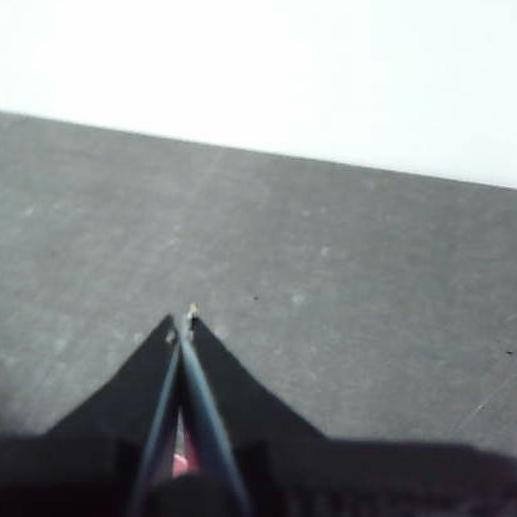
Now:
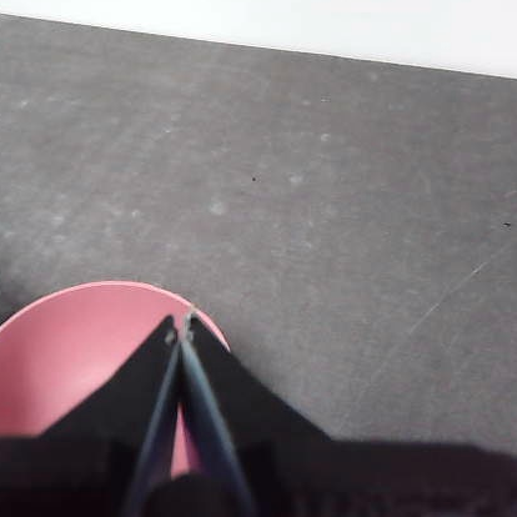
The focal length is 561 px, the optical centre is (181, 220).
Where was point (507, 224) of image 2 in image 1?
[509, 352]
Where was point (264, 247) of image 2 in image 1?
[267, 378]
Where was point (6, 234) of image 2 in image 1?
[8, 361]
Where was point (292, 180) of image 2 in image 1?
[294, 300]
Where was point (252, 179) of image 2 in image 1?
[254, 298]
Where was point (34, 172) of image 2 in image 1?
[37, 290]
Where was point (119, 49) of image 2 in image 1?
[123, 152]
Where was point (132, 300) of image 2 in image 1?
hidden
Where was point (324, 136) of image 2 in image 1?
[324, 250]
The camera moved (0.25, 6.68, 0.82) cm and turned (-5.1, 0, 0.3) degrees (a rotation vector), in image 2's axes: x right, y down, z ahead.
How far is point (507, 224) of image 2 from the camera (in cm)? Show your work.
In image 1: (509, 352)
Lens distortion: small
Corrected for the turn = (509, 352) rotated by (5.1, 0, -0.3) degrees = (504, 299)
Parallax in y = 299 − 224 = 75 px
Pixels from centre = 299 − 220 = 79 px
Depth = (focal length × move down − pixels from centre × move ahead) ÷ parallax = (561 × 6.68 − 79 × 0.82) ÷ 75 = (3747.48 − 64.78) ÷ 75 = 3682.7 ÷ 75 = 49.1 cm
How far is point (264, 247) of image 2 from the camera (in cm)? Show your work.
In image 1: (267, 378)
Lens distortion: small
Corrected for the turn = (267, 378) rotated by (5.1, 0, -0.3) degrees = (266, 325)
Parallax in y = 325 − 247 = 78 px
Pixels from centre = 325 − 220 = 105 px
Depth = (focal length × move down − pixels from centre × move ahead) ÷ parallax = (561 × 6.68 − 105 × 0.82) ÷ 78 = (3747.48 − 86.1) ÷ 78 = 3661.38 ÷ 78 = 46.9 cm
